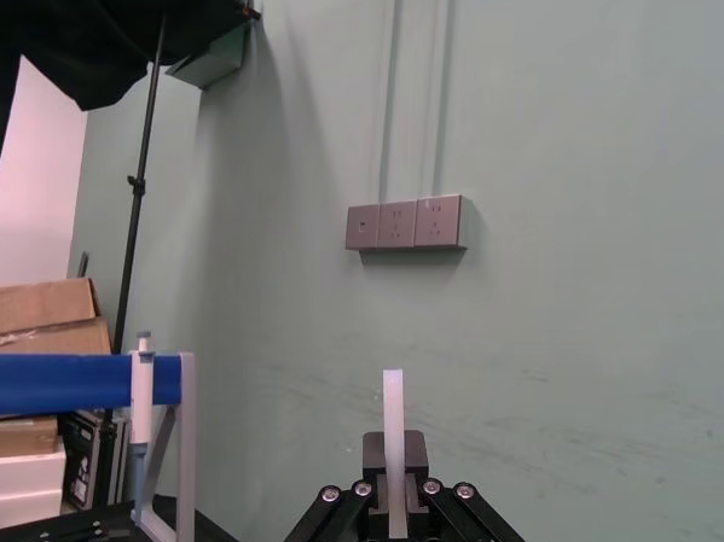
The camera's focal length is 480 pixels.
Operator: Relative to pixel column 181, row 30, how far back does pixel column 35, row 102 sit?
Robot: 111.2 cm
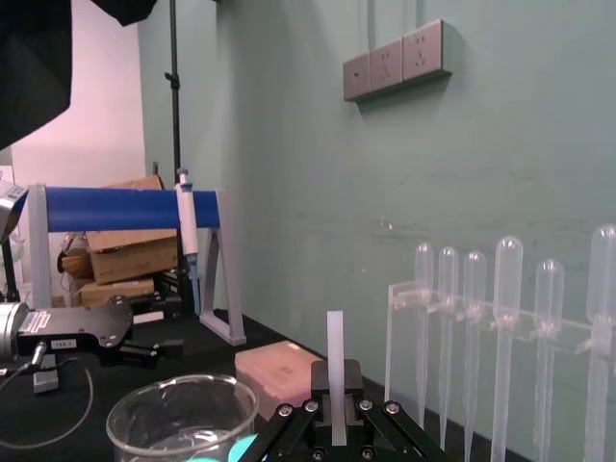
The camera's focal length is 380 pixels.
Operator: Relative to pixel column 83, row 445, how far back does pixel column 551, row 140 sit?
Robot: 18.3 cm
